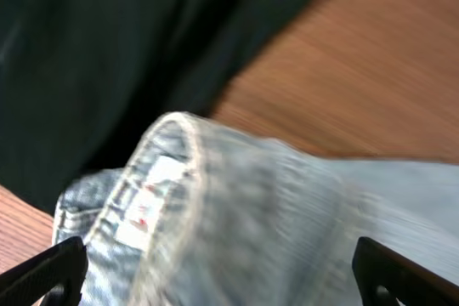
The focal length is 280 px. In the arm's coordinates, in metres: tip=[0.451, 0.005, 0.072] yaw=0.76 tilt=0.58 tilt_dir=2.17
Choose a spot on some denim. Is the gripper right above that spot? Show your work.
Denim: at (269, 211)
Where the gripper would land: (210, 229)
Error right in the image ≈ 0.035 m
Error up in the image ≈ 0.008 m
Image right, in the arm's axes = (cos(yaw), sin(yaw)) = (cos(0.76), sin(0.76)) = (0.725, 0.689)
Image up, in the arm's axes = (-sin(yaw), cos(yaw)) = (-0.689, 0.725)
Move = error right × image right + error up × image up = 0.035 × (0.725, 0.689) + 0.008 × (-0.689, 0.725) = (0.020, 0.030) m
New position = tip + move = (0.451, 0.005) + (0.020, 0.030) = (0.471, 0.035) m
Length of the move = √(0.020² + 0.030²) = 0.036 m
Lined up (within 0.02 m)? 0.036 ≥ 0.02, so no
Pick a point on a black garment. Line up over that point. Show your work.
Black garment: at (71, 68)
Where the gripper would land: (210, 229)
Error right in the image ≈ -0.072 m
Error up in the image ≈ 0.081 m
Image right, in the arm's axes = (cos(yaw), sin(yaw)) = (cos(0.76), sin(0.76)) = (0.725, 0.689)
Image up, in the arm's axes = (-sin(yaw), cos(yaw)) = (-0.689, 0.725)
Move = error right × image right + error up × image up = -0.072 × (0.725, 0.689) + 0.081 × (-0.689, 0.725) = (-0.108, 0.009) m
New position = tip + move = (0.451, 0.005) + (-0.108, 0.009) = (0.343, 0.014) m
Length of the move = √((-0.108)² + 0.009²) = 0.108 m
Lined up already (within 0.02 m)? 0.108 ≥ 0.02, so no
